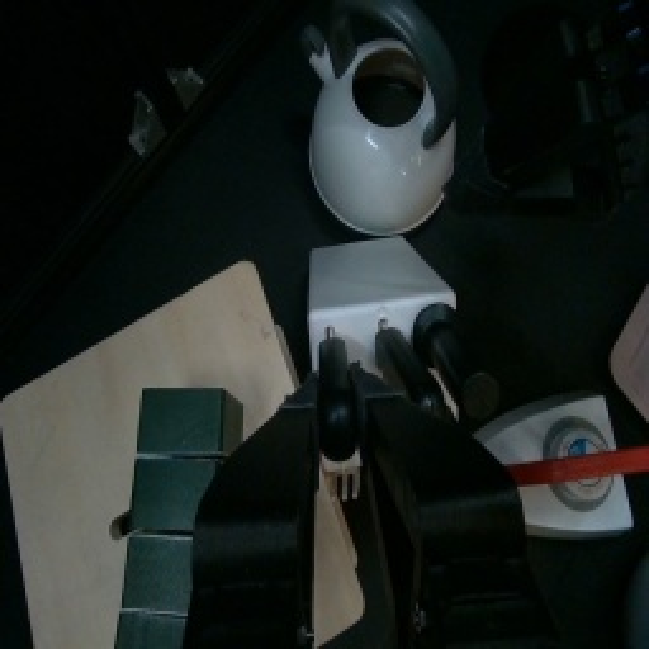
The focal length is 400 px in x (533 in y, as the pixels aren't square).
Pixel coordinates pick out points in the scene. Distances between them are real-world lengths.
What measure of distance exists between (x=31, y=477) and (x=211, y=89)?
27.3 centimetres

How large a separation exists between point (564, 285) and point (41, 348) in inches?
17.14

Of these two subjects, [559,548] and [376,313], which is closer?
[376,313]

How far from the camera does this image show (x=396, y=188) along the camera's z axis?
0.294 meters

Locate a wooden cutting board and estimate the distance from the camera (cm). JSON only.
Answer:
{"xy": [128, 419], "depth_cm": 20.0}

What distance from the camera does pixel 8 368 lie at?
334 millimetres

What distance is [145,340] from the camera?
0.680ft

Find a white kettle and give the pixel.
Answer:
(384,128)

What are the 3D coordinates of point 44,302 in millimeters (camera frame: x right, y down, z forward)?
(-240, -16, 336)

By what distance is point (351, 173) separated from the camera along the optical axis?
11.68 inches

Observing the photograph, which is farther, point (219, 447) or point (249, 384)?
point (249, 384)

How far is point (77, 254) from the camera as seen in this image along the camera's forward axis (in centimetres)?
33.6

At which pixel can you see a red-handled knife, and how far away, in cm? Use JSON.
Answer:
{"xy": [571, 470], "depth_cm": 22.2}

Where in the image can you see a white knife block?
(368, 295)

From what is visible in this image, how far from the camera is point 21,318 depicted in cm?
32.6

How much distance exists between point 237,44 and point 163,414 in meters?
0.291

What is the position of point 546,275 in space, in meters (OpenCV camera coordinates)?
(0.178, -0.032, 0.319)

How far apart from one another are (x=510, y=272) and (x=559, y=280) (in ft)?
0.125

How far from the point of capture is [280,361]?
203 millimetres

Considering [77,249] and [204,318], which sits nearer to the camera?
[204,318]

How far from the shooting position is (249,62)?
1.221ft
